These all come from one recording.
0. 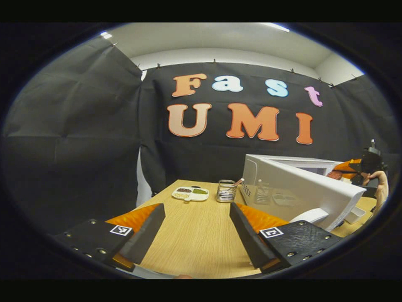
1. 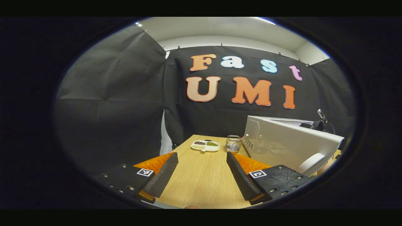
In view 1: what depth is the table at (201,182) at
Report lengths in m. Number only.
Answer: 0.261
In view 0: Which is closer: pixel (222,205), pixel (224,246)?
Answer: pixel (224,246)
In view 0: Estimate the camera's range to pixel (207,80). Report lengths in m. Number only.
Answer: 0.921
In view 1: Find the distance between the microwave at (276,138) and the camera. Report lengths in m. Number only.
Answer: 0.248
